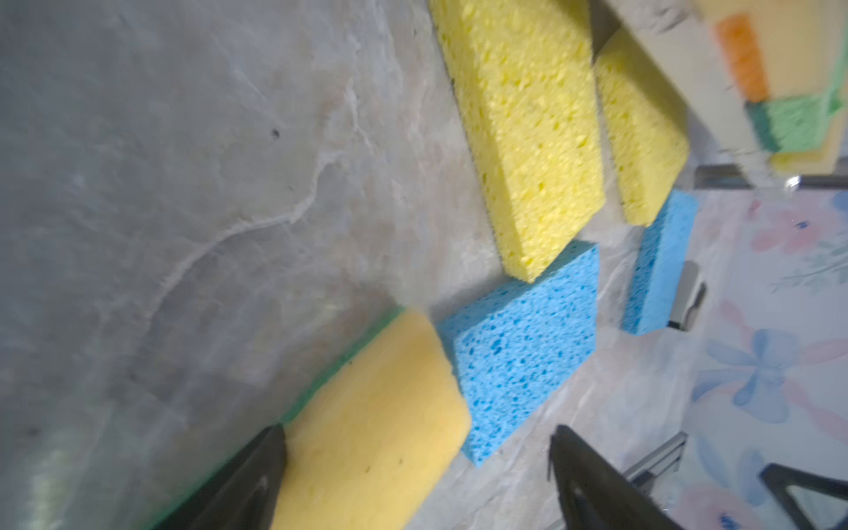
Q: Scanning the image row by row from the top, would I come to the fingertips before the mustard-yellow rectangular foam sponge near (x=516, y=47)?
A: No.
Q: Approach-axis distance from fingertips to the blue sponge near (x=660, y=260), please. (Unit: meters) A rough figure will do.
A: 0.17 m.
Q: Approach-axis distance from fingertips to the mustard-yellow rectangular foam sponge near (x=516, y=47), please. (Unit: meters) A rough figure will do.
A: 0.07 m.
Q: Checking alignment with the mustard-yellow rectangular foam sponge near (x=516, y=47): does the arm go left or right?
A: Right.
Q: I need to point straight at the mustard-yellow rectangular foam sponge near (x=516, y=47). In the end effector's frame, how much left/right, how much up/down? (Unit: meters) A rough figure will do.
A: Right 0.04 m and up 0.11 m.
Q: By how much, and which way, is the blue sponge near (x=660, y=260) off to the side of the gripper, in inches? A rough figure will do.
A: Right 8 in.
